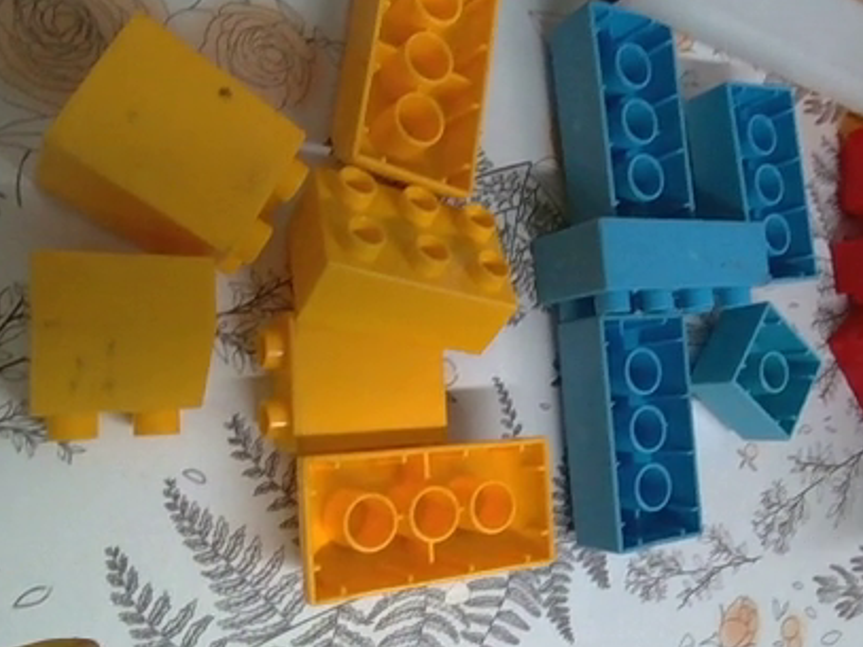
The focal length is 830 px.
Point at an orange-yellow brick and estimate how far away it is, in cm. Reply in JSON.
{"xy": [162, 149], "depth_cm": 15.5}
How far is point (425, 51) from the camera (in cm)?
20.3
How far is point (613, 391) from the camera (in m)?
0.23
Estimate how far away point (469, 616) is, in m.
0.22
